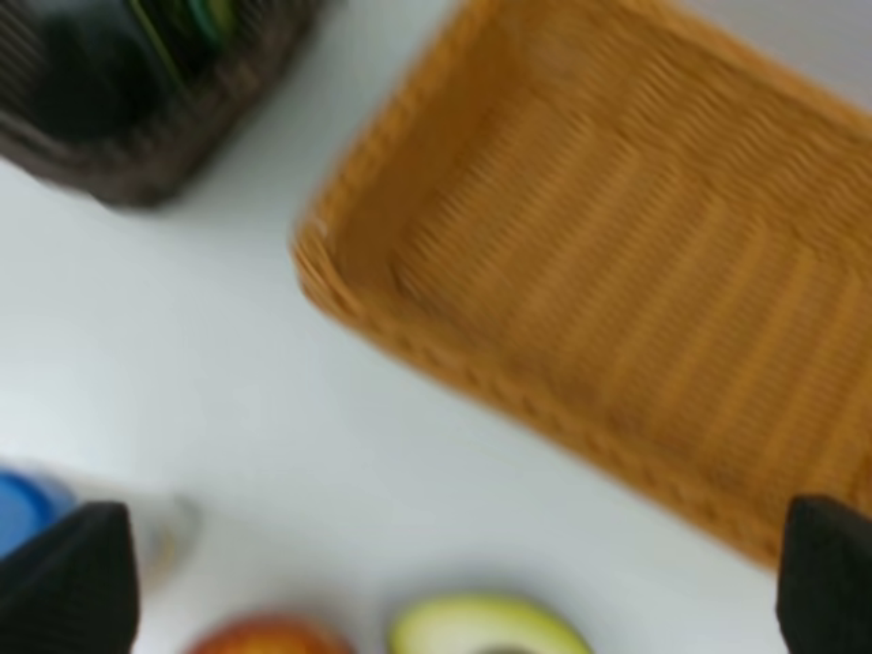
(1) What is the depth value of the light orange-tan basket at (601, 218)?
1: 9.0 in
2: 47.1 in
3: 15.6 in
4: 27.1 in
Solution: 3
(2) In this wrist-cam shot, is the light orange-tan basket at (601, 218) on the left or the right side of the fingers?
1: right
2: left
Solution: 1
